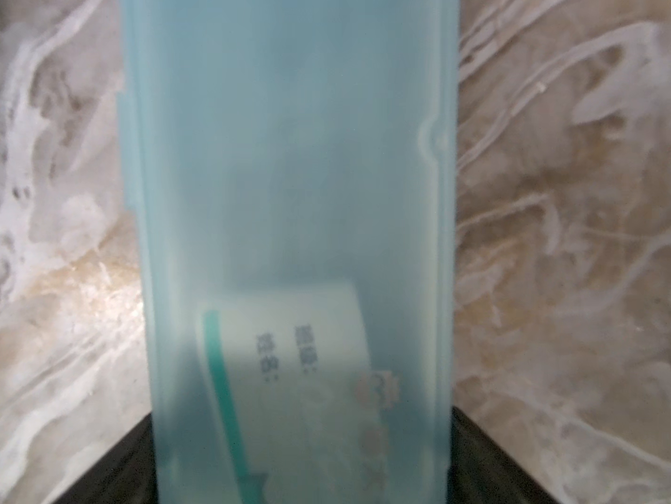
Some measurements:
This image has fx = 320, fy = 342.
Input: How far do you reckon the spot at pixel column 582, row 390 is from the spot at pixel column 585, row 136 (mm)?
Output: 70mm
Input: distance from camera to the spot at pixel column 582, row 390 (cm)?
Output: 10.4cm
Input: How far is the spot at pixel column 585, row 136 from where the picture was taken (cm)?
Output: 9.5cm
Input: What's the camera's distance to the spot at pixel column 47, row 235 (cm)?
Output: 8.3cm
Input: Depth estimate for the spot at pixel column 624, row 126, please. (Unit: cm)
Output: 9.6cm
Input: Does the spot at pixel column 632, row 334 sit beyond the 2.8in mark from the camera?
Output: Yes
